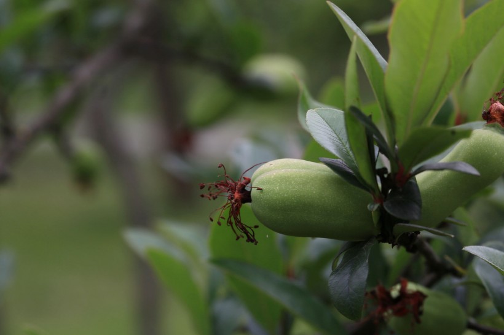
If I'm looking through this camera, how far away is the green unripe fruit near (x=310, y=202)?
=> approx. 247 mm
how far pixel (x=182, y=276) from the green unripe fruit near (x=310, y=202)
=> approx. 138 mm
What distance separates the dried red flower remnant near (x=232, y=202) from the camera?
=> approx. 271 mm
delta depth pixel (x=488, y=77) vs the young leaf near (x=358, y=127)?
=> approx. 64 mm
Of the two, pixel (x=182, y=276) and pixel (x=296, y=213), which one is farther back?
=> pixel (x=182, y=276)
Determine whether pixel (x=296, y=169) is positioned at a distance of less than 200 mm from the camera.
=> no
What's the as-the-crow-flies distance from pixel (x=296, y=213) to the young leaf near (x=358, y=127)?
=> approx. 30 mm
